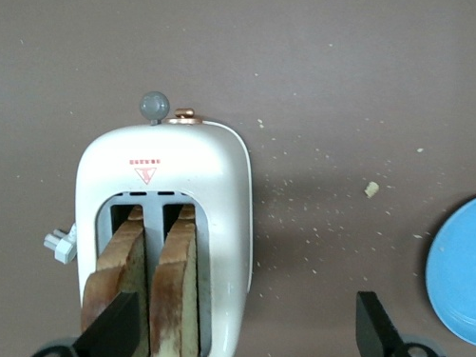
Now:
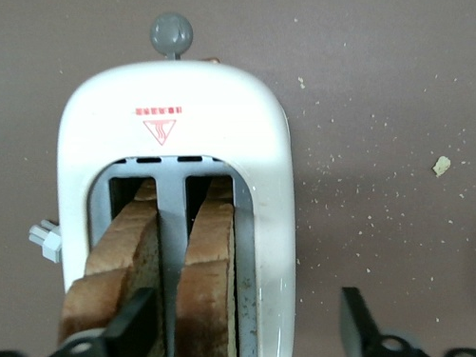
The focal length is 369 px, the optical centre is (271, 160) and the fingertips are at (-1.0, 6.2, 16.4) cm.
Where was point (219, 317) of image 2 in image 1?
[176, 294]
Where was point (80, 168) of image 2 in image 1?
[91, 199]
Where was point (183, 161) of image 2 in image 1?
[162, 194]
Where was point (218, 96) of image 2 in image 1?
[185, 152]
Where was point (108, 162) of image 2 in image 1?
[110, 195]
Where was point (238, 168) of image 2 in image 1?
[198, 200]
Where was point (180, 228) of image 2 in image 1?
[159, 239]
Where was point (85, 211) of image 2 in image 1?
[95, 228]
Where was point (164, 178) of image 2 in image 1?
[149, 205]
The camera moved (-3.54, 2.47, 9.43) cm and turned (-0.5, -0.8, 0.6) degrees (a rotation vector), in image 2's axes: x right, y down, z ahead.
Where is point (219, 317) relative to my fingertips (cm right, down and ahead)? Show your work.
Match in image 1: (176, 294)
Lens distortion: small
Corrected for the turn = (176, 294) rotated by (0.5, 0.8, -0.6) degrees = (183, 291)
Shift in x = 183 - 219 = -36 px
Pixels from centre = 183 - 271 = -88 px
Depth = (focal length * move right - pixels from centre * move ahead) / shift = (369 * (-3.54) - (-88) * 9.43) / (-36) = (-1306.26 - (-829.84)) / (-36) = -476.42 / (-36) = 13.2 cm
Right of the camera = (x - centre x) * depth / focal length = (219 - 271) * 13.2 / 369 = -1.9 cm
Down from the camera = (y - centre y) * depth / focal length = (317 - 160) * 13.2 / 369 = 5.6 cm
From the fingertips = (right, down, depth) - fingertips = (-1.9, 5.6, 13.2) - (-1.0, 6.2, 16.4) = (-0.9, -0.6, -3.2) cm
Is that point where the fingertips would close? maybe
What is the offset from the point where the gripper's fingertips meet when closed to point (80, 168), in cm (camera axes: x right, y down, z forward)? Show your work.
Match in image 1: (91, 199)
Lens distortion: small
Corrected for the turn = (91, 199) rotated by (0.5, 0.8, -0.6) degrees = (98, 197)
Shift in y = 197 - 168 = 29 px
Pixels from centre = 197 - 160 = 37 px
Depth = (focal length * move down - pixels from centre * move ahead) / shift = (369 * 2.47 - 37 * 9.43) / 29 = (911.43 - 348.91) / 29 = 562.52 / 29 = 19.4 cm
Right of the camera ~ -10.2 cm
Down from the camera ~ 0.4 cm
From the fingertips = (right, down, depth) - fingertips = (-10.2, 0.4, 19.4) - (-1.0, 6.2, 16.4) = (-9.2, -5.8, 3.0) cm
Is that point where the fingertips would close? no
